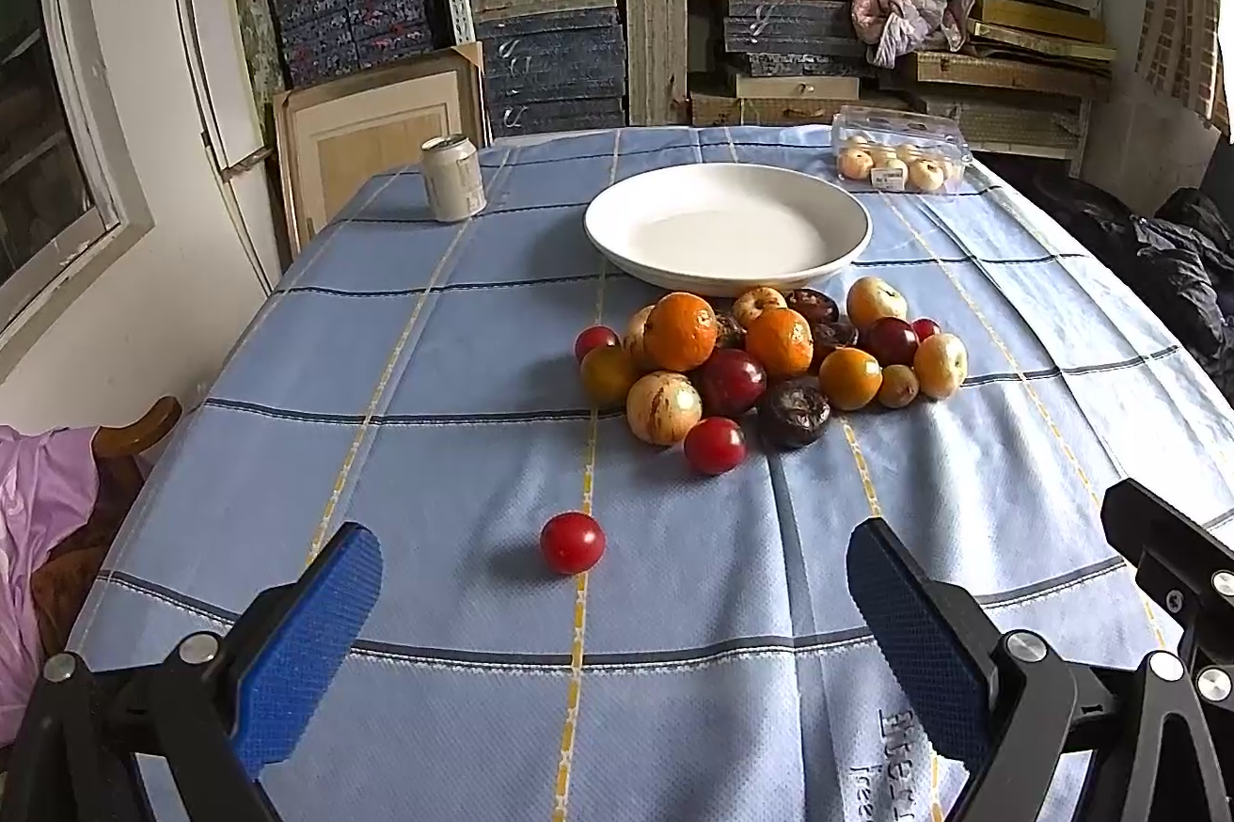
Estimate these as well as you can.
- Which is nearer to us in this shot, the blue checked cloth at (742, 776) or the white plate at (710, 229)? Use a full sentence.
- Looking at the blue checked cloth at (742, 776) and the white plate at (710, 229), what sits nearer the lens is the blue checked cloth.
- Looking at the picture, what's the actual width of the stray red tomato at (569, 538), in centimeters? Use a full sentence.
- The stray red tomato at (569, 538) is approximately 3.0 cm in width.
